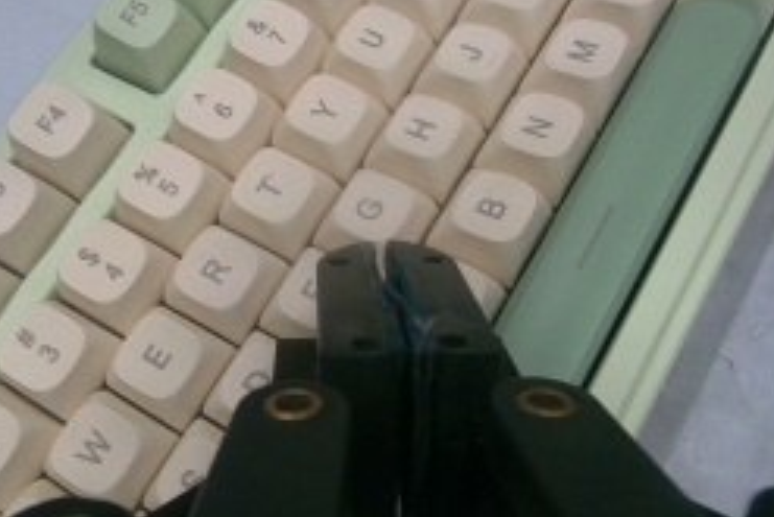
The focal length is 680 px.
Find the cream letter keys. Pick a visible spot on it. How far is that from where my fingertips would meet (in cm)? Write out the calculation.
Where the fingertips would meet: at (375, 315), depth ≈ 10.8 cm
Cream letter keys: at (277, 205), depth ≈ 12.6 cm
Forward = object depth − fingertip depth = 12.6 − 10.8 = 1.8 cm
Right of the fingertips ≈ -1.7 cm
Down from the fingertips ≈ -2.1 cm
Total distance = √(forward² + right² + down²) = √(1.8² + (-1.7)² + (-2.1)²) = 3.2 cm
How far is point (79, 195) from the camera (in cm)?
13.6
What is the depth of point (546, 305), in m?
0.114
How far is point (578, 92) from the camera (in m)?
0.127
